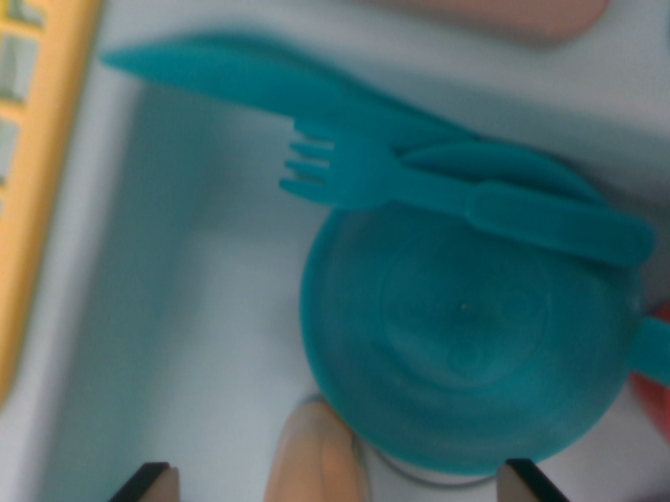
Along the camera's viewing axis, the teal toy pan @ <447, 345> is 199 mm out.
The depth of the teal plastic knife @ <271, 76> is 148 mm.
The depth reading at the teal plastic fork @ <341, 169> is 186 mm.
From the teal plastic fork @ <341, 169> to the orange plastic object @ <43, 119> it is 82 mm.
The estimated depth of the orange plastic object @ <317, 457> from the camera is 168 mm.
